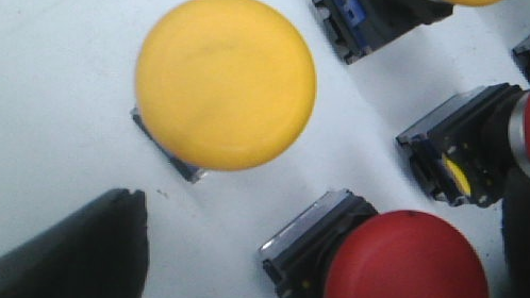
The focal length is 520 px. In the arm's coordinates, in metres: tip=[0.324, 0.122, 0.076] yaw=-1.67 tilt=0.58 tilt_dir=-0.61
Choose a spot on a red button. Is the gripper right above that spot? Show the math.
Red button: pixel (407, 295)
Where the gripper would land: (322, 252)
Offset right in the image ≈ 0.018 m
Offset up in the image ≈ -0.008 m
Image right, in the arm's axes = (cos(yaw), sin(yaw)) = (cos(-1.67), sin(-1.67)) = (-0.099, -0.995)
Image up, in the arm's axes = (-sin(yaw), cos(yaw)) = (0.995, -0.099)
Move = offset right × image right + offset up × image up = 0.018 × (-0.099, -0.995) + (-0.008) × (0.995, -0.099) = (-0.010, -0.017) m
New position = tip + move = (0.324, 0.122) + (-0.010, -0.017) = (0.314, 0.105) m
Length of the move = √((-0.010)² + (-0.017)²) = 0.01972 m
Lined up (within 0.02 m)? 0.01972 < 0.02, so yes
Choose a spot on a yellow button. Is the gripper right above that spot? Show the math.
Yellow button: pixel (228, 77)
Where the gripper would land: (322, 252)
Offset right in the image ≈ -0.024 m
Offset up in the image ≈ 0.037 m
Image right, in the arm's axes = (cos(yaw), sin(yaw)) = (cos(-1.67), sin(-1.67)) = (-0.099, -0.995)
Image up, in the arm's axes = (-sin(yaw), cos(yaw)) = (0.995, -0.099)
Move = offset right × image right + offset up × image up = -0.024 × (-0.099, -0.995) + 0.037 × (0.995, -0.099) = (0.039, 0.020) m
New position = tip + move = (0.324, 0.122) + (0.039, 0.020) = (0.363, 0.142) m
Length of the move = √(0.039² + 0.020²) = 0.044 m
Lined up (within 0.02 m)? 0.044 ≥ 0.02, so no
